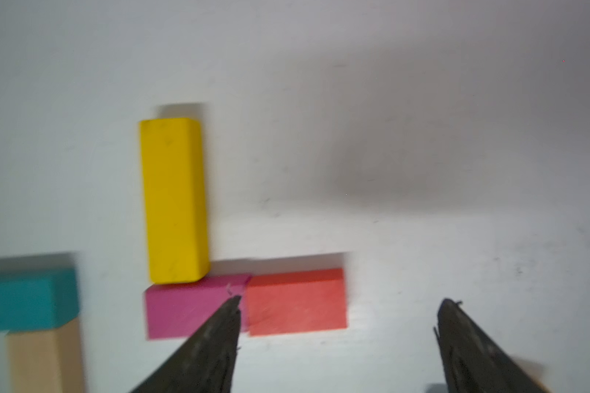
How distant is the tan block located at (x=44, y=353) from the gripper fingertips? Answer: 19.1 cm.
Is the yellow block located at (x=172, y=143) less than 20 cm from where the fingers end? Answer: Yes.
How far forward along the tool axis does the red block located at (x=294, y=302) sit relative to the gripper's fingertips? Answer: 3.7 cm.
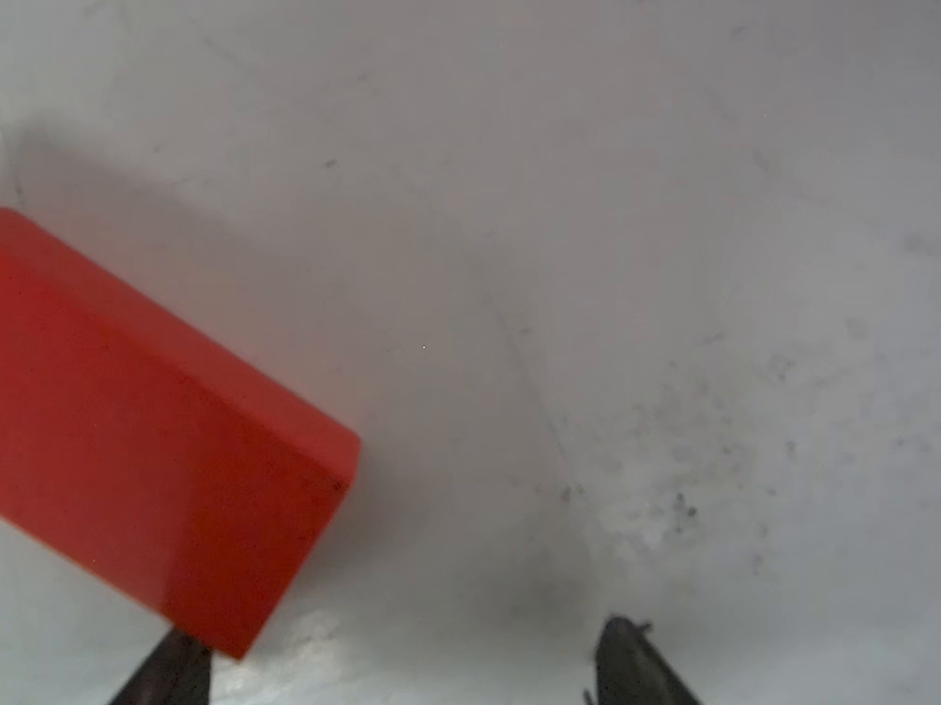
How distant is the red block located at (x=35, y=381) from the gripper fingertips? Answer: 6.5 cm.
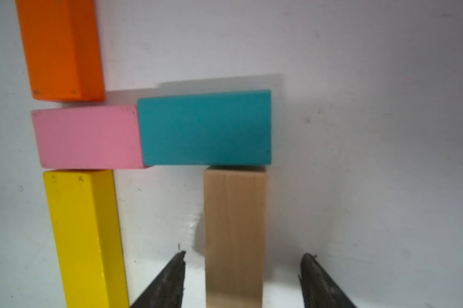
How distant is the teal block located at (x=212, y=128) from the gripper fingertips? Answer: 6.8 cm.
